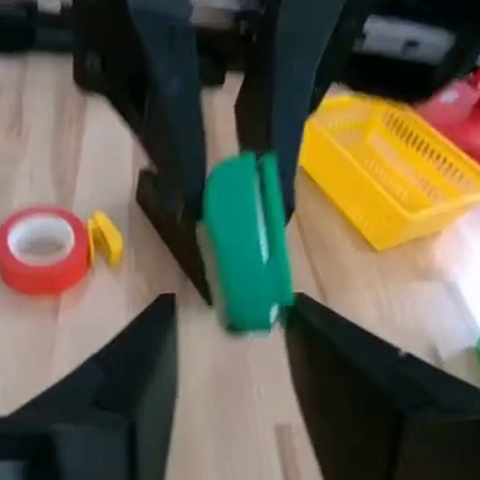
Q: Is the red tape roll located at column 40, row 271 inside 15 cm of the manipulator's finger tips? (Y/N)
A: N
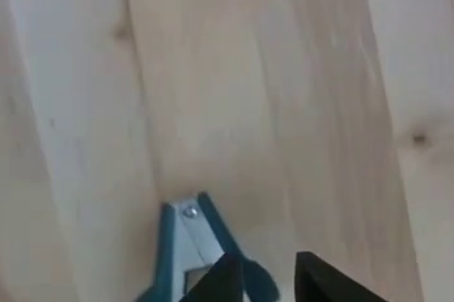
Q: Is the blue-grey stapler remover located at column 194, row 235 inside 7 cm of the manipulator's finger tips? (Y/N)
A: Y
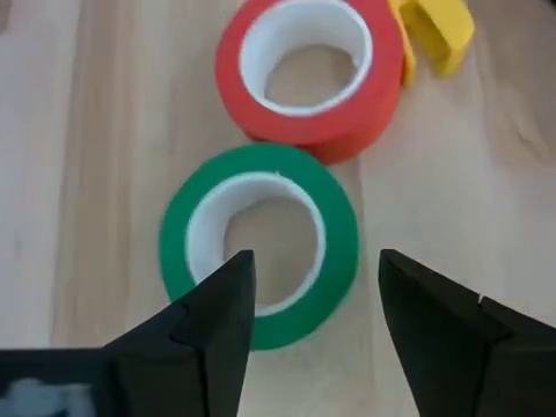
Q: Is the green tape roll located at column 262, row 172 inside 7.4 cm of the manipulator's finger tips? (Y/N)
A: Y
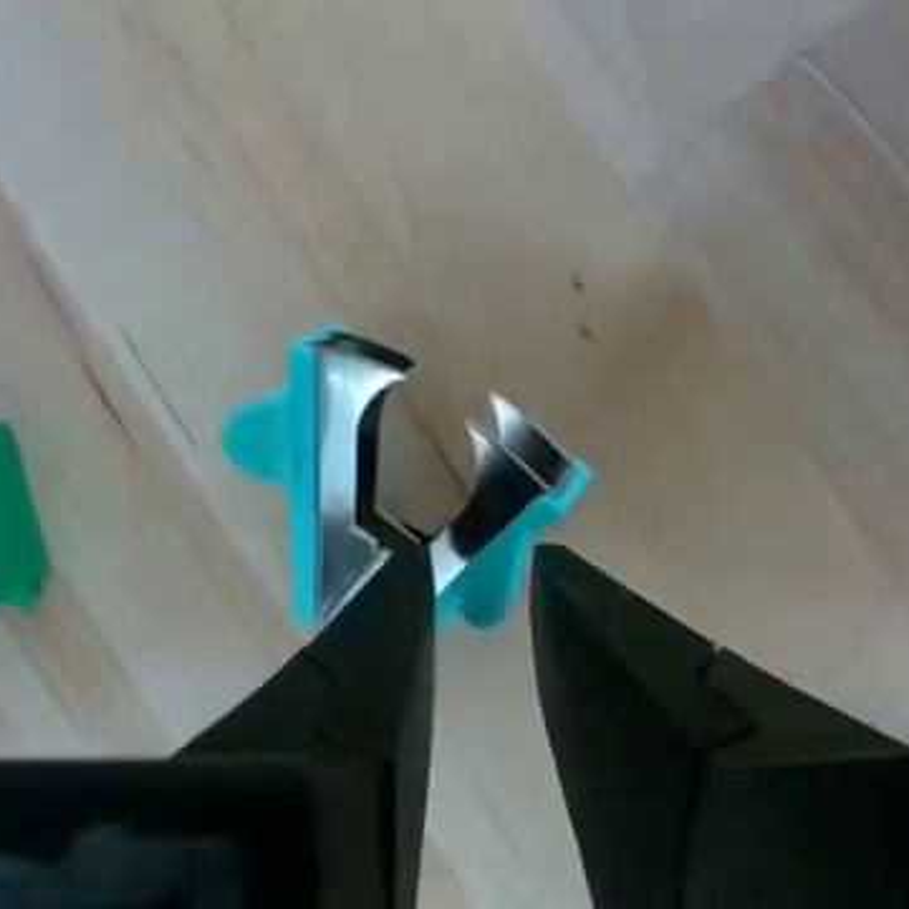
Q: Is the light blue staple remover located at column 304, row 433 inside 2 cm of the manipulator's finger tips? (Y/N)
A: N
